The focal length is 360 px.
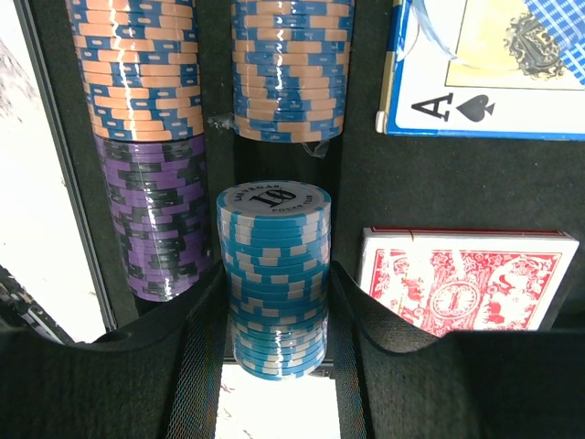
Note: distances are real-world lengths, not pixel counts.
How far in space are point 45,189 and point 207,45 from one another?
142 mm

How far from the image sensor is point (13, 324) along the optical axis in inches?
10.10

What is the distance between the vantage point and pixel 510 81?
4.55 inches

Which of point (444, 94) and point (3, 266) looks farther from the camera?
point (3, 266)

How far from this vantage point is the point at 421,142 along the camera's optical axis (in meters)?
0.13

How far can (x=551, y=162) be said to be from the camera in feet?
0.45

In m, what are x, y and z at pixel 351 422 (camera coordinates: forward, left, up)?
(0.072, -0.011, -0.040)

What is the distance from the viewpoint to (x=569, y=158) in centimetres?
13.7

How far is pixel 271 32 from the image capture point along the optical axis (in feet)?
0.34

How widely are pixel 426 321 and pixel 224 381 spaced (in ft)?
0.33

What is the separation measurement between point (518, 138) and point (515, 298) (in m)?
0.08

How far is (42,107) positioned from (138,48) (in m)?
0.11

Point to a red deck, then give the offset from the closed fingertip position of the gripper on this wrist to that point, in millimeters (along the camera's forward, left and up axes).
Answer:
[466,279], offset (7, -82, -5)

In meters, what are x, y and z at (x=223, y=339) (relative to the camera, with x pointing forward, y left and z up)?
(0.113, 0.023, -0.036)

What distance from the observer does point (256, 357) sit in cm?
13.2

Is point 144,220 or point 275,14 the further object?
point 144,220

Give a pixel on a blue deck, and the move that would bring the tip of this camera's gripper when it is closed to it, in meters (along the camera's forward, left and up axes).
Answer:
(484, 74), offset (-0.035, -0.068, 0.067)

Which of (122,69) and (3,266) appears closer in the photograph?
(122,69)

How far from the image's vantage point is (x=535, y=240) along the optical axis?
0.15 m
